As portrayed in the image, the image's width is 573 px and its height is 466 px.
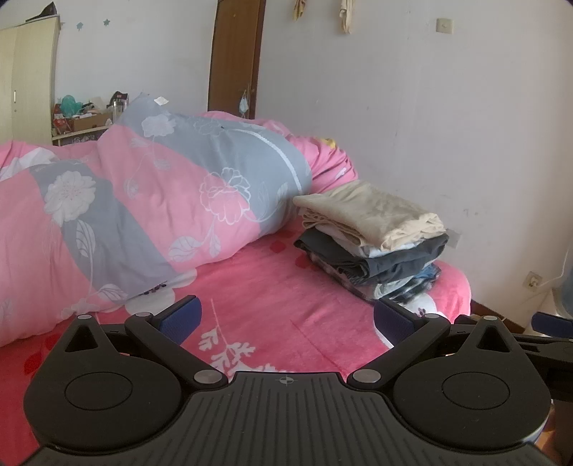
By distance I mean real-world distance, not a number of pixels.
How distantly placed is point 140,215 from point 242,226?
0.210 meters

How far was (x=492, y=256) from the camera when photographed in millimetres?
1124

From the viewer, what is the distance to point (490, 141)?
3.284 feet

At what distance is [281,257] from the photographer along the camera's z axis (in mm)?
663

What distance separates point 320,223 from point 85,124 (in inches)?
95.56

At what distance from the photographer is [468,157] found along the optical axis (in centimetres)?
112.2

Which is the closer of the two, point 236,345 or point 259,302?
point 236,345

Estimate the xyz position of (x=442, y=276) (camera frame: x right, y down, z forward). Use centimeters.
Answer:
(38.8, 9.8, 59.2)

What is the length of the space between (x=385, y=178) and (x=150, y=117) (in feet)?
4.454

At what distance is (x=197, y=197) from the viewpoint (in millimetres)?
499

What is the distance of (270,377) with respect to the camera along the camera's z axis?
0.209 feet

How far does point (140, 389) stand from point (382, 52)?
181.3 cm

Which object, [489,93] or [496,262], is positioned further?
[496,262]

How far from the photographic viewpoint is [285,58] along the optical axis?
1.873m

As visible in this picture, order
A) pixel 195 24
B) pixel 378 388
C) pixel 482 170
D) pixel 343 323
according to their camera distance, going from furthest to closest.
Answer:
pixel 195 24
pixel 482 170
pixel 343 323
pixel 378 388

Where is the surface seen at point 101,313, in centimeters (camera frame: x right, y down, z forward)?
(-34.0, 14.0, 39.3)

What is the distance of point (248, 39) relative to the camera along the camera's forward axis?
2066mm
